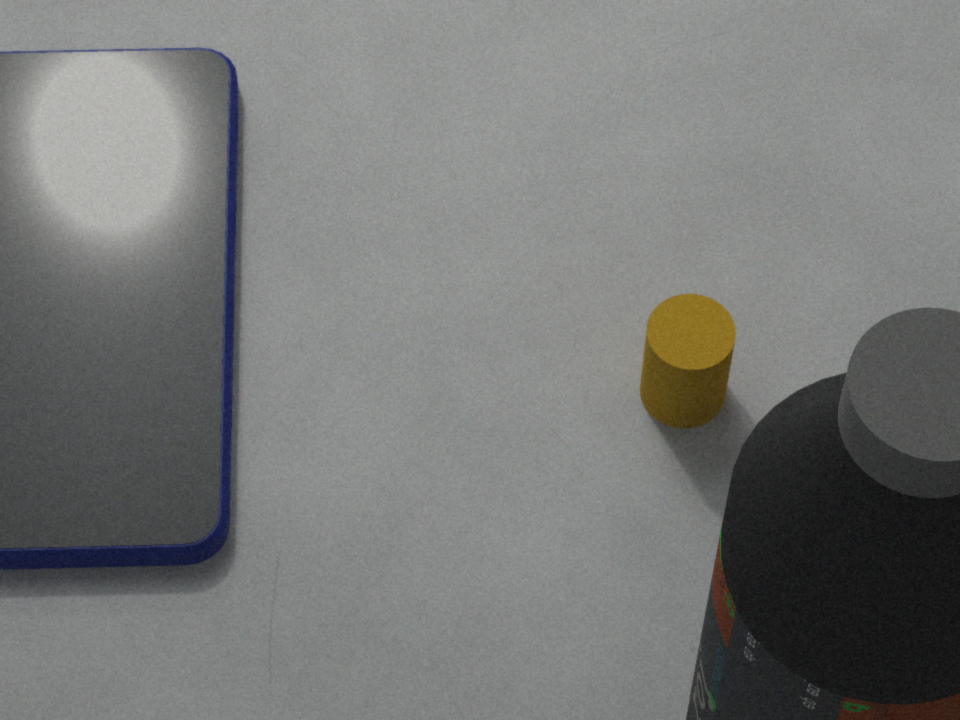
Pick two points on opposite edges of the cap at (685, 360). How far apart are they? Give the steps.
Physical size ≈ 2.0 cm
Endpoints: (644, 353), (729, 368)
Size in pixels = √((729 − 644)² + (368 − 353)²) = 86 px
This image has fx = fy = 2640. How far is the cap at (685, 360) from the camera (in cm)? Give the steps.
Depth = focal length × physical size / size in pixels = 2640 × 2.0 / 86 = 61.4 cm
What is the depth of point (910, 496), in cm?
45.3
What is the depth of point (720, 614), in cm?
50.6
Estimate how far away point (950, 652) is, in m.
0.469
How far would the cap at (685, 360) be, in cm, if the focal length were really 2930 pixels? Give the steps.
Depth = focal length × physical size / size in pixels = 2930 × 2.0 / 86 = 68.1 cm
